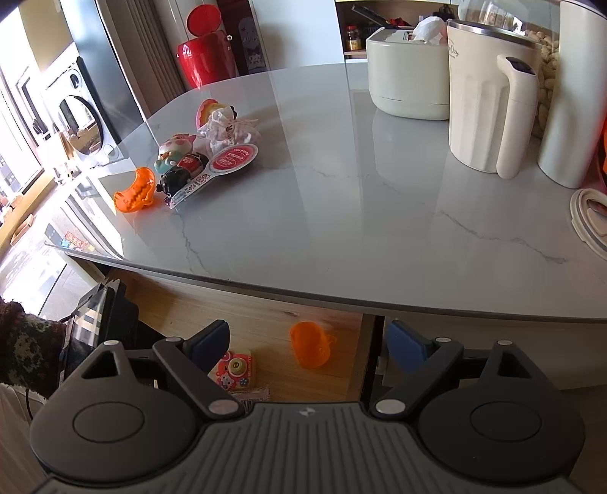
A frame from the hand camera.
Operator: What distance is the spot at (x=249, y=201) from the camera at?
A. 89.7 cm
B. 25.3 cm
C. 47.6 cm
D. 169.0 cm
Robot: B. 25.3 cm
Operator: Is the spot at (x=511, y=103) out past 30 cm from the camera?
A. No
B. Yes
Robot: A. No
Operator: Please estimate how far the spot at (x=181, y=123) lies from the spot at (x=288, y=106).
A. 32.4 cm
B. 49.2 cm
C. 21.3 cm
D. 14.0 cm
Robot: C. 21.3 cm
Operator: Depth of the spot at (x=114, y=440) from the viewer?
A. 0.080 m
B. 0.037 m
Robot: B. 0.037 m
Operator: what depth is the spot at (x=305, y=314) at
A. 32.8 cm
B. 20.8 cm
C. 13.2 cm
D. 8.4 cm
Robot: A. 32.8 cm
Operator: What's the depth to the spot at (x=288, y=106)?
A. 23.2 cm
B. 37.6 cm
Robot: B. 37.6 cm
